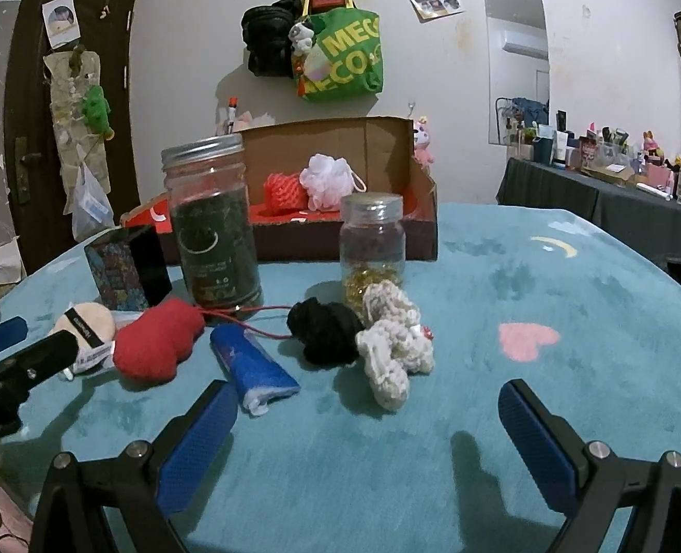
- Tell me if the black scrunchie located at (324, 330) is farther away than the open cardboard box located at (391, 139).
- No
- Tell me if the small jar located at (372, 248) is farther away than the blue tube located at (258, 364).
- Yes
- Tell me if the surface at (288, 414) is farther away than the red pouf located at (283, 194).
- No
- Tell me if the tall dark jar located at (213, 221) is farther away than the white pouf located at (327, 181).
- No
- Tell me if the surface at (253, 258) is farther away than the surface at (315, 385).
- Yes
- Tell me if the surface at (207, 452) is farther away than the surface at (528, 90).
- No
